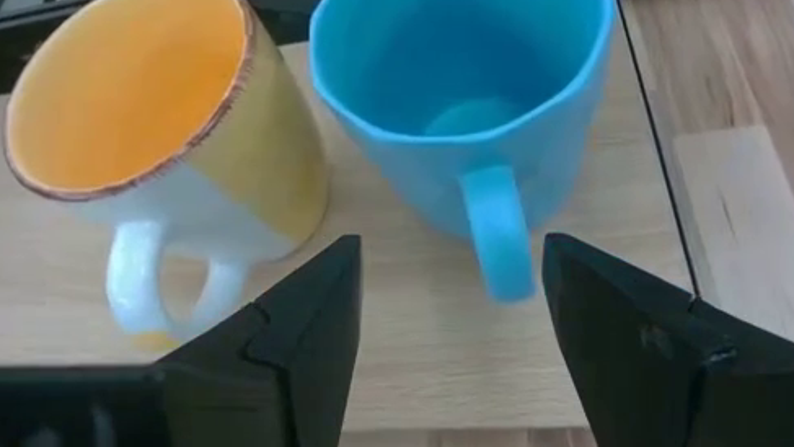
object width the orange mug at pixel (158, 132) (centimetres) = 8
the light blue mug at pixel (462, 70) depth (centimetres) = 22
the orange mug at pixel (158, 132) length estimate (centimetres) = 12
